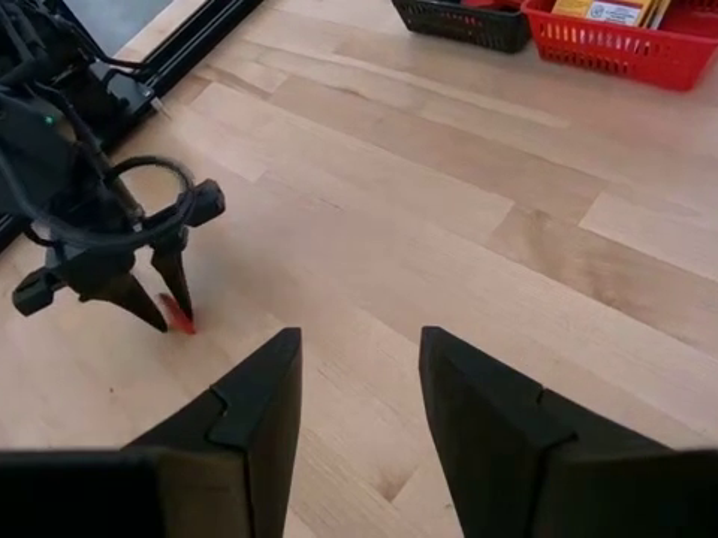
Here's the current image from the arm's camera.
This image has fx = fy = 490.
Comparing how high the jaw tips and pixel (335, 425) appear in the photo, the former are higher.
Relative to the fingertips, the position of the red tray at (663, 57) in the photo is higher.
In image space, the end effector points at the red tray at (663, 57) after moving up.
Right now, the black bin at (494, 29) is 0.445 meters from the gripper tips.
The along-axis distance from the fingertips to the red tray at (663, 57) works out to 0.305 meters.
